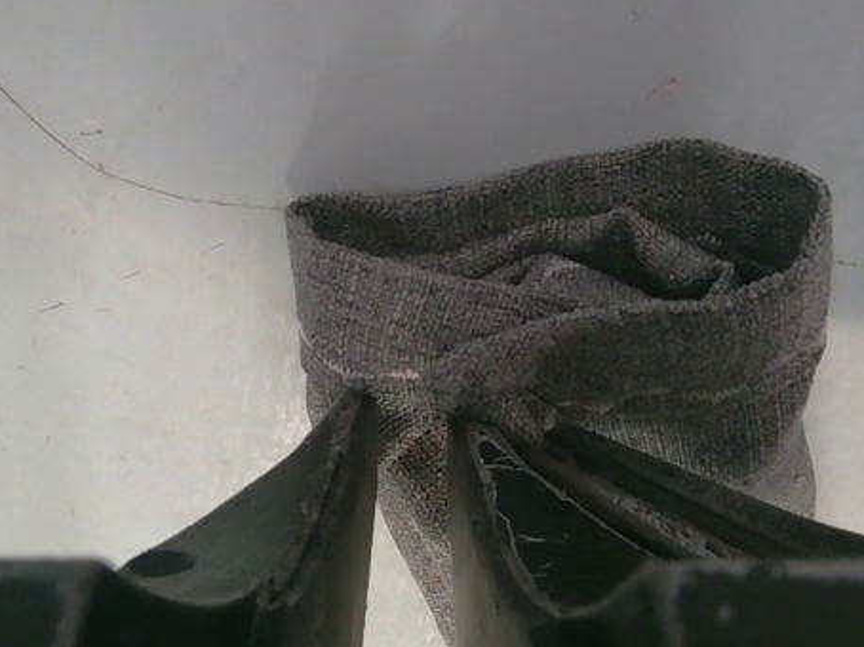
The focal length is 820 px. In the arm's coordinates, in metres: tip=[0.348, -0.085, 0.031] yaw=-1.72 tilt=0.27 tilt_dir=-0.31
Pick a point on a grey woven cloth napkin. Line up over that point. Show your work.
Grey woven cloth napkin: at (590, 294)
Spot straight below the gripper: (404, 415)
Error right in the picture ≈ 0.031 m
Error up in the picture ≈ 0.026 m
Picture right, in the arm's axes = (cos(yaw), sin(yaw)) = (cos(-1.72), sin(-1.72)) = (-0.149, -0.989)
Picture up, in the arm's axes = (-sin(yaw), cos(yaw)) = (0.989, -0.149)
Move = error right × picture right + error up × picture up = 0.031 × (-0.149, -0.989) + 0.026 × (0.989, -0.149) = (0.021, -0.035) m
Target = tip + move = (0.348, -0.085) + (0.021, -0.035) = (0.369, -0.120) m
Length of the move = √(0.021² + (-0.035)²) = 0.041 m
Already lined up (within 0.02 m)? 0.041 ≥ 0.02, so no
